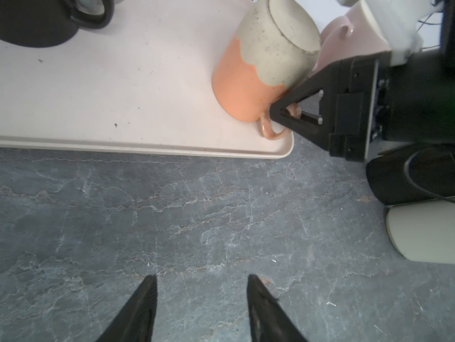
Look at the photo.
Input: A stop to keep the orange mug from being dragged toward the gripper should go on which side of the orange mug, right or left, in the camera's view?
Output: Left.
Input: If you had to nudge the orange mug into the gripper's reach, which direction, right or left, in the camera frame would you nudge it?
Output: Left.
